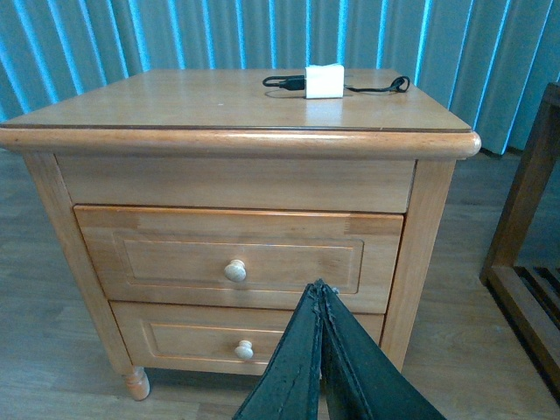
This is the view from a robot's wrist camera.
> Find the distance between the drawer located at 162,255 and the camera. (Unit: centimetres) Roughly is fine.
42cm.
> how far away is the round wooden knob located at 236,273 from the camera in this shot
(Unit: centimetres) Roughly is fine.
41cm.
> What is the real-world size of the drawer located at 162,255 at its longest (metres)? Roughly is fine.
0.37m.
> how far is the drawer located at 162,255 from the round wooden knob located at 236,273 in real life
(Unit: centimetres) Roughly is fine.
10cm.
